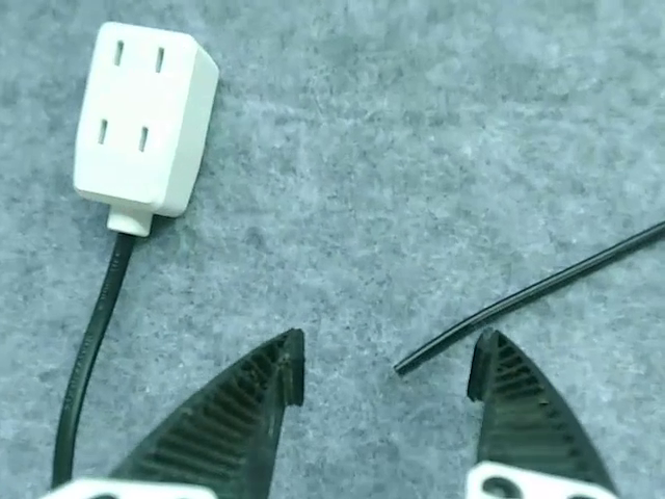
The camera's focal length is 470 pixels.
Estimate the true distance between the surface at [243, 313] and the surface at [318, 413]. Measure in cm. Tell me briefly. Just about 3.5 cm.
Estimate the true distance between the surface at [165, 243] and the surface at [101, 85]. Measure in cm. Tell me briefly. Just about 4.9 cm.
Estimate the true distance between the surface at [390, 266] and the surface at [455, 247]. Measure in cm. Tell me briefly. Just about 1.9 cm.
